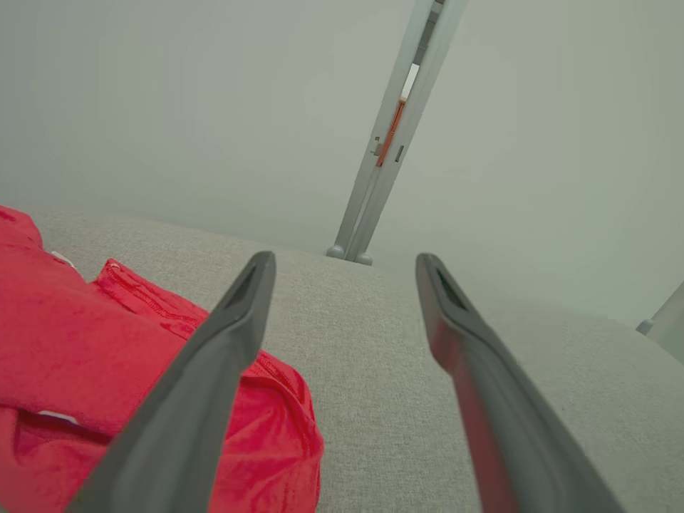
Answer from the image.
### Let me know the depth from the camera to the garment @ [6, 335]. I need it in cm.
18.6 centimeters

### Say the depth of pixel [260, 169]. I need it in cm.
70.9 centimeters

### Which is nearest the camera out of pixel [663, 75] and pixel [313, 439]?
Pixel [313, 439]

